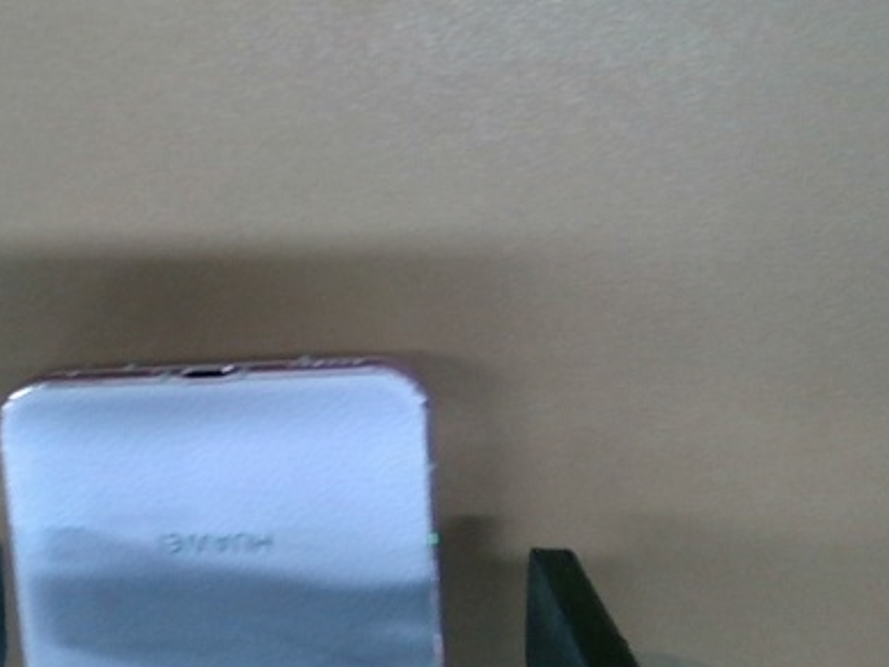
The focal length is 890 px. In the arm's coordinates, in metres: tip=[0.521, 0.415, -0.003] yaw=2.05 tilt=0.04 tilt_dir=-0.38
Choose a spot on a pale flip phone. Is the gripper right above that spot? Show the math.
Pale flip phone: at (223, 567)
Spot straight below the gripper: (267, 568)
Gap right in the image ≈ -0.004 m
Gap up in the image ≈ 0.013 m
Image right, in the arm's axes = (cos(yaw), sin(yaw)) = (cos(2.05), sin(2.05)) = (-0.461, 0.887)
Image up, in the arm's axes = (-sin(yaw), cos(yaw)) = (-0.887, -0.461)
Move = gap right * image right + gap up * image up = -0.004 * (-0.461, 0.887) + 0.013 * (-0.887, -0.461) = (-0.010, -0.010) m
New position = tip + move = (0.521, 0.415) + (-0.010, -0.010) = (0.511, 0.405) m
Distance to move = sqrt((-0.010)^2 + (-0.010)^2) = 0.014 m
Lined up (within 0.02 m)? 0.014 < 0.02, so yes
